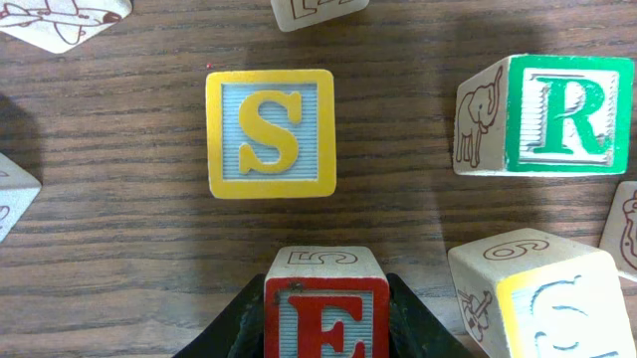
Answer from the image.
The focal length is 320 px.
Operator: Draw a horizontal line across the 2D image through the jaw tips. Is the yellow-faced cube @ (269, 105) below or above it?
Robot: above
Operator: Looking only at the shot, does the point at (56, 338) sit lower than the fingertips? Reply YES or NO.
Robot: YES
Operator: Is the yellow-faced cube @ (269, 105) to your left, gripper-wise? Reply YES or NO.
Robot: YES
